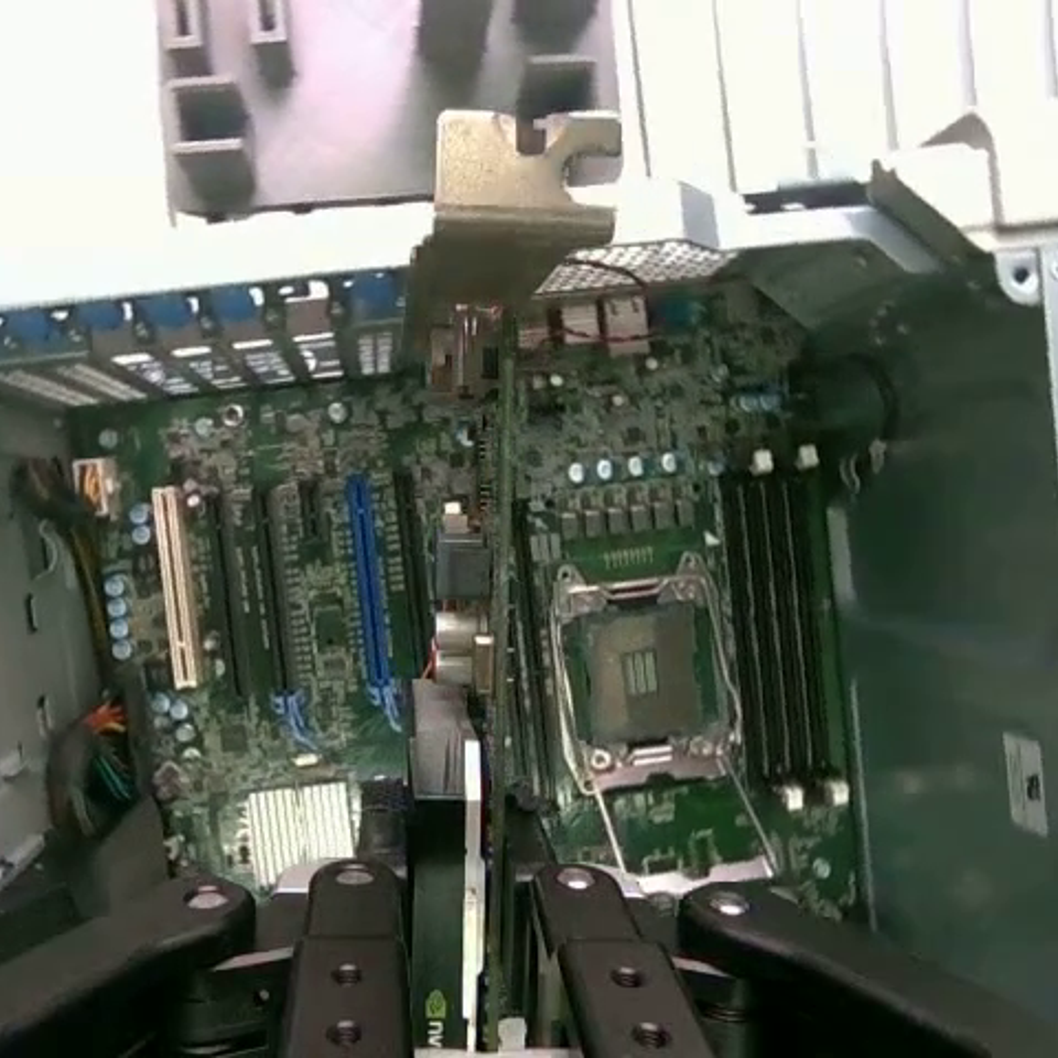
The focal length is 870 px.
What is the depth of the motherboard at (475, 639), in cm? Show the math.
Physical size: about 30.6 cm
Endpoints: (147, 684), (828, 592)
Apparent size = sqrt((828 - 147)^2 + (684 - 592)^2) = 687 px
Depth = focal length * physical size / apparent size = 870 * 30.6 / 687 = 38.8 cm
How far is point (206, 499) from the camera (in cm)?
37.3
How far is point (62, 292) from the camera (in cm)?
22.8
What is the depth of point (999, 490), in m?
0.268
